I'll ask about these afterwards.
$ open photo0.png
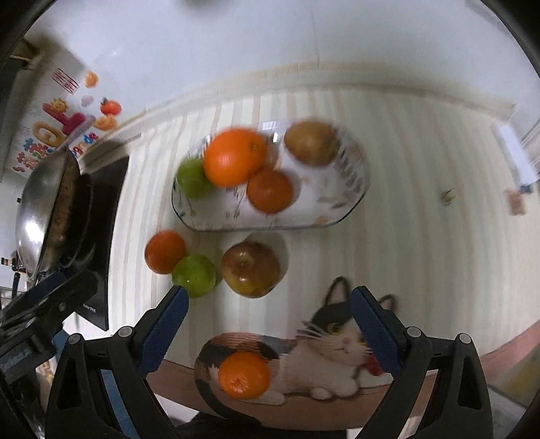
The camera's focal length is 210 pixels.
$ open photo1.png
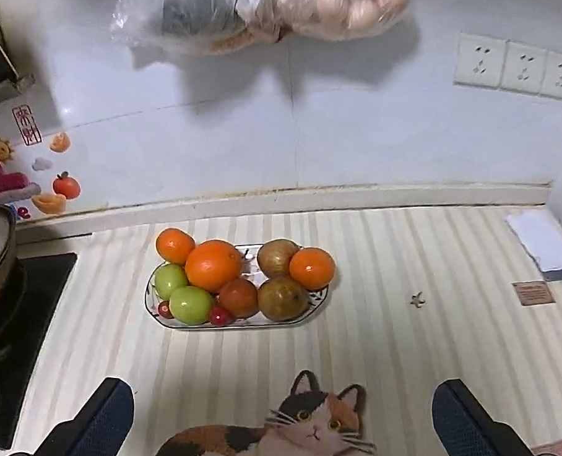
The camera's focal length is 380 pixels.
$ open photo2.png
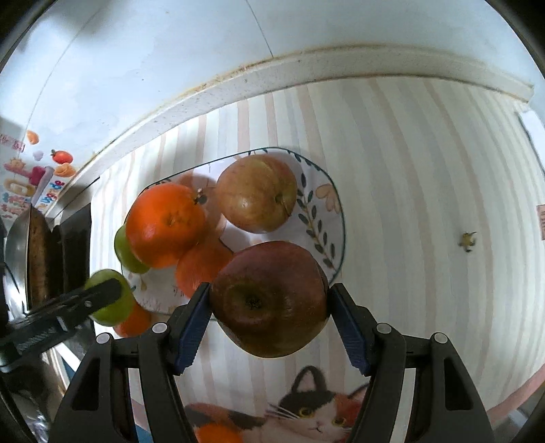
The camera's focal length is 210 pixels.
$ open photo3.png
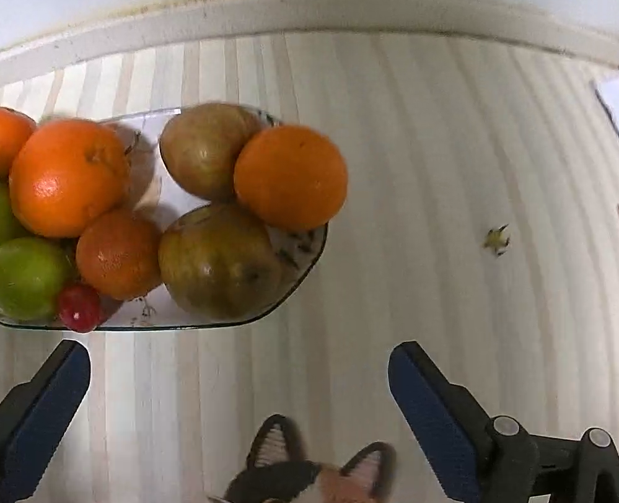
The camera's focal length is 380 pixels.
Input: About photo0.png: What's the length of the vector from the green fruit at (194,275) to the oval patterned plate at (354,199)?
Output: ~210 millimeters
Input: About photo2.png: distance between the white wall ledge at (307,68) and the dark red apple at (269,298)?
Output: ~260 millimeters
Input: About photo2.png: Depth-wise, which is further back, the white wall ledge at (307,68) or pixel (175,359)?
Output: the white wall ledge at (307,68)
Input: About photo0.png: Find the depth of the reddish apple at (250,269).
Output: ~211 millimeters
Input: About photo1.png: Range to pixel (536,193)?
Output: ~692 millimeters
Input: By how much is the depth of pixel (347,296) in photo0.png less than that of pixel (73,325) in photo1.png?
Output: 321 millimeters
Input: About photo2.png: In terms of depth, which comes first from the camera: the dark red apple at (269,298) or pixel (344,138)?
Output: the dark red apple at (269,298)
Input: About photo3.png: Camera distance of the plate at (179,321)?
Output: ~210 millimeters
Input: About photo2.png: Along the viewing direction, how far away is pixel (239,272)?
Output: ~93 millimeters
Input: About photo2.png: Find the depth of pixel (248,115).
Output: ~241 millimeters
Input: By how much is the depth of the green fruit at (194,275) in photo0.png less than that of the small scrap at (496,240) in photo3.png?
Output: 36 millimeters
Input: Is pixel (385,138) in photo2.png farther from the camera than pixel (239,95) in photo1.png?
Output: no
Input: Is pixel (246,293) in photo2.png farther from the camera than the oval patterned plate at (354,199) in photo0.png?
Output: no
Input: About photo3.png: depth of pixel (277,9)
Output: ~300 millimeters
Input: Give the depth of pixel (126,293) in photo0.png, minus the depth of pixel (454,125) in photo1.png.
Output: -303 millimeters
